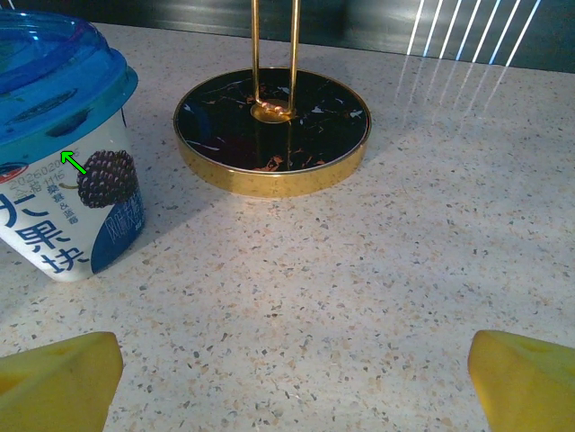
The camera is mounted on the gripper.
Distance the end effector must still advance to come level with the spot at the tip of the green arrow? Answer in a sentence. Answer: The axial distance from the jaws to the spot at the tip of the green arrow is 6.7 cm.
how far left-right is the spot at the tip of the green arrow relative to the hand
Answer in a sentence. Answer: The off-center distance of the spot at the tip of the green arrow from the gripper centerline is 9.1 cm left.
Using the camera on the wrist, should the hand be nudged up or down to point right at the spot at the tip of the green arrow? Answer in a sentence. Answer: Per the wrist feed, pointing the jaws at the spot at the tip of the green arrow needs a move up.
